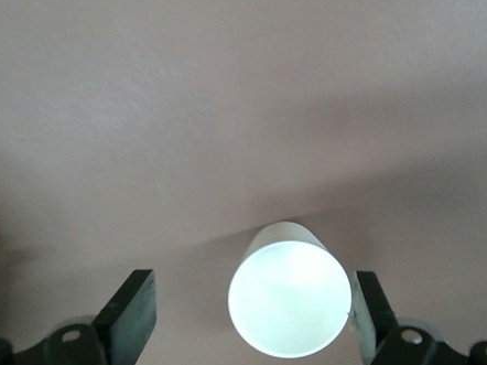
| grip width for the cup | 77 mm |
| depth of the cup | 270 mm |
